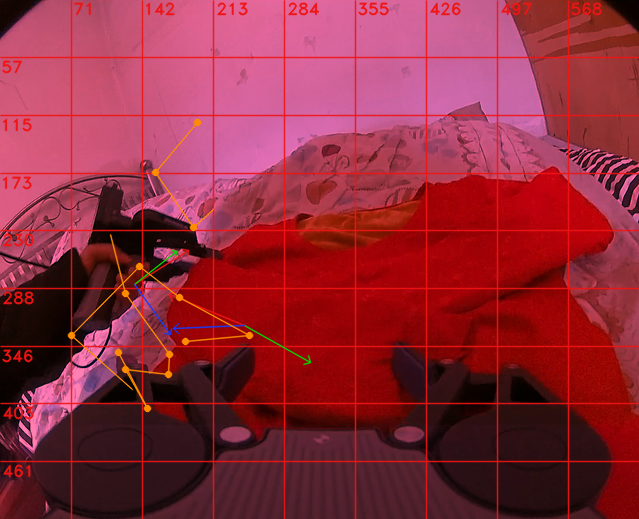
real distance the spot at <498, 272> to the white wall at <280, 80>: 147 cm
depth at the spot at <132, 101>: 146 cm
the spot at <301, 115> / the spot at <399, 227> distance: 125 cm
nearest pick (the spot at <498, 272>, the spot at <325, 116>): the spot at <498, 272>
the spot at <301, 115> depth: 130 cm
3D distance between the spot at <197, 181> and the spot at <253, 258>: 159 cm
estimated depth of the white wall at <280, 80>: 122 cm
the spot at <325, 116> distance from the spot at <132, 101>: 141 cm
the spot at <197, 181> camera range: 167 cm
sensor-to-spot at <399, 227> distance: 32 cm
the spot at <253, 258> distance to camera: 37 cm
